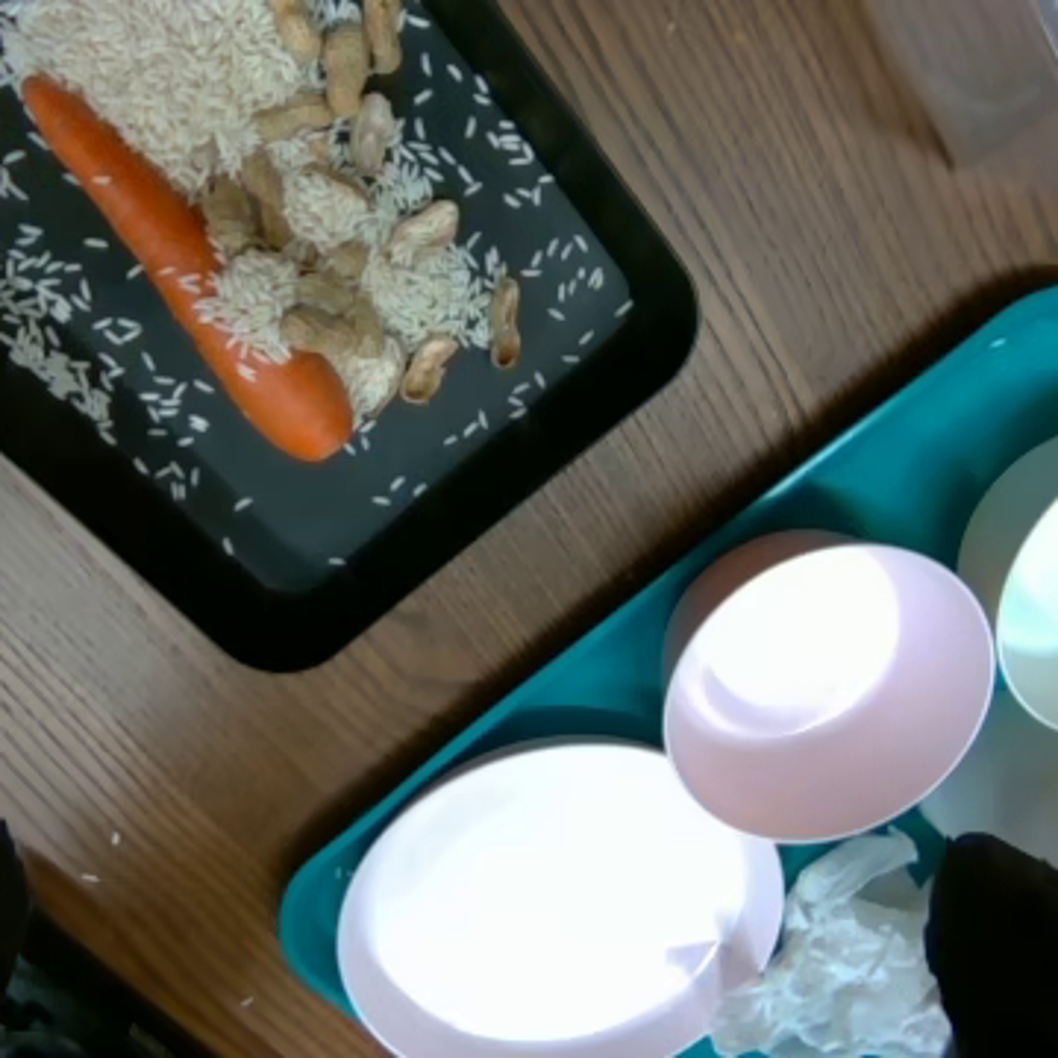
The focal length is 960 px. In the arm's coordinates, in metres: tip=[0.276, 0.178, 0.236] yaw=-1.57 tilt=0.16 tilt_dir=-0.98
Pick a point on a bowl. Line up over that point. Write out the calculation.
Bowl: at (824, 636)
Spot straight below the gripper: (381, 379)
Error right in the image ≈ 0.168 m
Error up in the image ≈ -0.105 m
Image right, in the arm's axes = (cos(yaw), sin(yaw)) = (cos(-1.57), sin(-1.57)) = (0.001, -1.000)
Image up, in the arm's axes = (-sin(yaw), cos(yaw)) = (1.000, 0.001)
Move = error right × image right + error up × image up = 0.168 × (0.001, -1.000) + (-0.105) × (1.000, 0.001) = (-0.105, -0.168) m
New position = tip + move = (0.276, 0.178) + (-0.105, -0.168) = (0.171, 0.010) m
Distance to move = √((-0.105)² + (-0.168)²) = 0.198 m
Lined up to begin with (within 0.02 m)? 0.198 ≥ 0.02, so no
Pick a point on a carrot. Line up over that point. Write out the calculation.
Carrot: at (295, 407)
Spot straight below the gripper: (381, 379)
Error right in the image ≈ -0.028 m
Error up in the image ≈ -0.004 m
Image right, in the arm's axes = (cos(yaw), sin(yaw)) = (cos(-1.57), sin(-1.57)) = (0.001, -1.000)
Image up, in the arm's axes = (-sin(yaw), cos(yaw)) = (1.000, 0.001)
Move = error right × image right + error up × image up = -0.028 × (0.001, -1.000) + (-0.004) × (1.000, 0.001) = (-0.004, 0.028) m
New position = tip + move = (0.276, 0.178) + (-0.004, 0.028) = (0.272, 0.206) m
Distance to move = √((-0.004)² + 0.028²) = 0.028 m
Lined up to begin with (within 0.02 m)? 0.028 ≥ 0.02, so no
